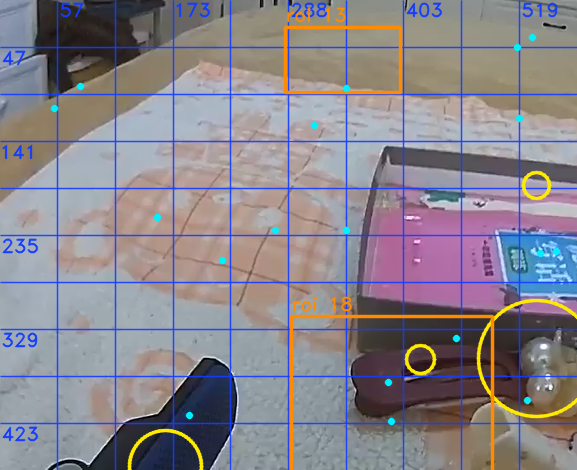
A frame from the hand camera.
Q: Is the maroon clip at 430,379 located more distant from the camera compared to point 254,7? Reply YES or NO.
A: NO
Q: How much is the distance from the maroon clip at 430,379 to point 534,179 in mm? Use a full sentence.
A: Measured point to point, the maroon clip at 430,379 and point 534,179 are 279mm apart.
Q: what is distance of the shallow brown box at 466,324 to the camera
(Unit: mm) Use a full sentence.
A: The z-distance from the camera to the shallow brown box at 466,324 is 273mm.
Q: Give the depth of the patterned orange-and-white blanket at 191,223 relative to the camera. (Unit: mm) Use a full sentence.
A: Relative to the camera, the patterned orange-and-white blanket at 191,223 sits at a depth of 428mm.
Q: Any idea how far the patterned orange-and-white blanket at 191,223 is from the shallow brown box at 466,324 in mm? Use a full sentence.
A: The vector from the patterned orange-and-white blanket at 191,223 to the shallow brown box at 466,324 has a length of 239mm.
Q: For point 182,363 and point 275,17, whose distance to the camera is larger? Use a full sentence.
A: Looking at point 182,363 and point 275,17, the one further back is point 275,17.
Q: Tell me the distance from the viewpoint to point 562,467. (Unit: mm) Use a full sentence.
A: Relative to the camera, point 562,467 sits at a depth of 175mm.
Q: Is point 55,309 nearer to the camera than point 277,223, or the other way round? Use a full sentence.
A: Between point 277,223 and point 55,309, the one closer to the camera is point 55,309.
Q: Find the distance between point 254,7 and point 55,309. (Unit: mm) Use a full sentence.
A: Point 254,7 and point 55,309 are 3300mm apart.
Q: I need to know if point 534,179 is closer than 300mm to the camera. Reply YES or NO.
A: NO
